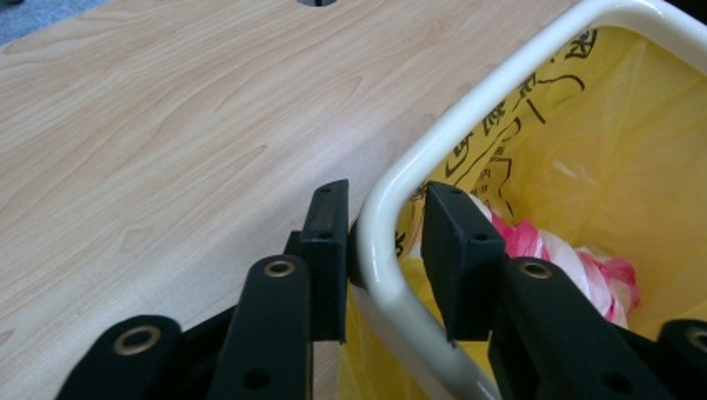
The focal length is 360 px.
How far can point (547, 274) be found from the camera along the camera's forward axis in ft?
0.229

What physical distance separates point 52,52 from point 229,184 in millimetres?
177

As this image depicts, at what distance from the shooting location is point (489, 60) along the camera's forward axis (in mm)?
319

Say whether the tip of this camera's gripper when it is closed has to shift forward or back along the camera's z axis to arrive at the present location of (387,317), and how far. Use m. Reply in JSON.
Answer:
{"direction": "back", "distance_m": 0.029}

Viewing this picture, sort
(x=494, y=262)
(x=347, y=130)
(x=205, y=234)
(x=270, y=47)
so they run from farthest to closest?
(x=270, y=47)
(x=347, y=130)
(x=205, y=234)
(x=494, y=262)

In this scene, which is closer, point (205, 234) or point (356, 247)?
point (356, 247)

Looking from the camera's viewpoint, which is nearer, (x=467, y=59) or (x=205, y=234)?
(x=205, y=234)

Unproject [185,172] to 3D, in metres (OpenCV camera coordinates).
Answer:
(-0.113, -0.019, 0.243)

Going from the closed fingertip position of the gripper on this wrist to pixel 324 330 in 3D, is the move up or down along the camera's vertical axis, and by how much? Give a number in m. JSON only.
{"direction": "down", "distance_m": 0.022}

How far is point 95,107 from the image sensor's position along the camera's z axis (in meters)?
0.255

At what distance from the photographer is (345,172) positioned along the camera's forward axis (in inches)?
10.09

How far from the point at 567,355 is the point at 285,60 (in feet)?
0.947

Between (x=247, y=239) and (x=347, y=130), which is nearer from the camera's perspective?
(x=247, y=239)

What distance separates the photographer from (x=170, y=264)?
0.217 metres

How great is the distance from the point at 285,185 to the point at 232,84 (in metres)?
0.096

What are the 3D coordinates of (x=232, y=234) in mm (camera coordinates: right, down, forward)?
(-77, 21, 229)

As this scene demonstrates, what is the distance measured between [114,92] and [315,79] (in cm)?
14.8

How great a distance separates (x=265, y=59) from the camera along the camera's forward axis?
0.290m

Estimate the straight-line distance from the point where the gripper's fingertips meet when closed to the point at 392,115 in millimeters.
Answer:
184

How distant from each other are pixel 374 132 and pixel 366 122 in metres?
0.011

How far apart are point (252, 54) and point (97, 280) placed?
19.6cm

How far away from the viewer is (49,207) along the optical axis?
223 mm

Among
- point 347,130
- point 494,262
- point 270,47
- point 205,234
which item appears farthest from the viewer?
point 270,47

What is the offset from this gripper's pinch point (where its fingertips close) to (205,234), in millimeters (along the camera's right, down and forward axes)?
(-102, 14, 114)

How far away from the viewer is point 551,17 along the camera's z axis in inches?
13.87

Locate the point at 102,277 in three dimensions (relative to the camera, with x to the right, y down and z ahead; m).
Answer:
(-0.147, 0.045, 0.210)

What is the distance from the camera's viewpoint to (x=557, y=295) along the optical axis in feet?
0.209
